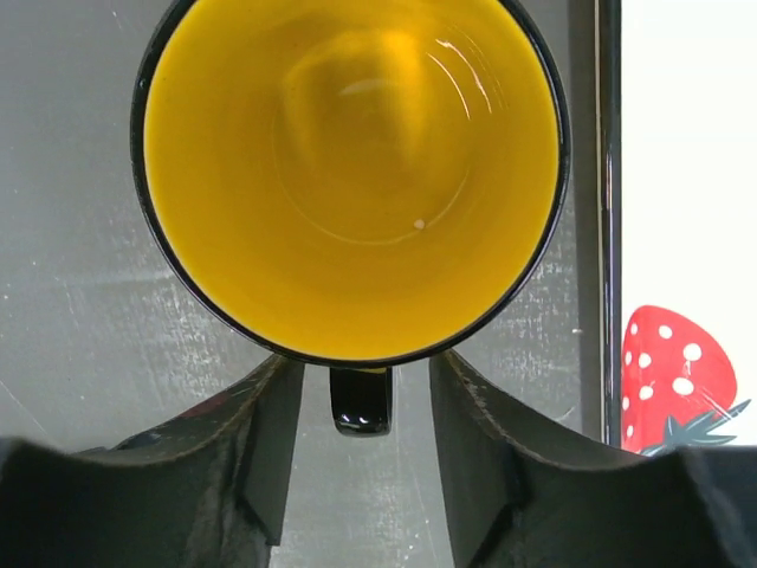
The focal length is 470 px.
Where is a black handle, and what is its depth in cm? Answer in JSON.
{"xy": [361, 391], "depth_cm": 12.2}
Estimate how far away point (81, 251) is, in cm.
19.1
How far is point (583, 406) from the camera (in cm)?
20.7
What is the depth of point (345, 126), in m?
0.158
